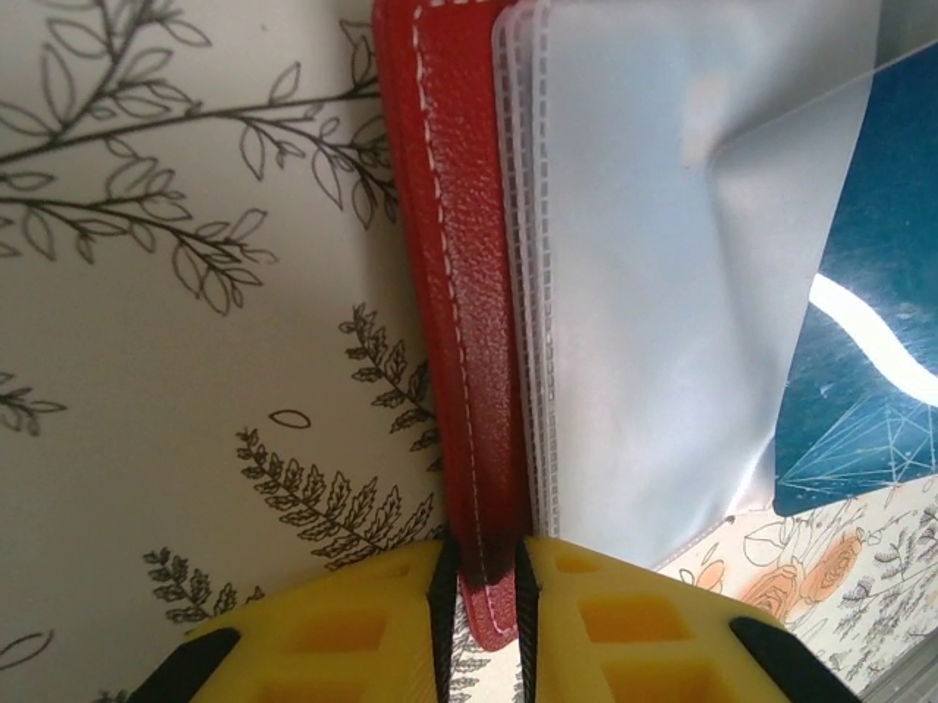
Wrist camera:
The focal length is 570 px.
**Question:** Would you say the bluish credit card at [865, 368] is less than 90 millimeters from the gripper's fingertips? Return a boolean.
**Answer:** False

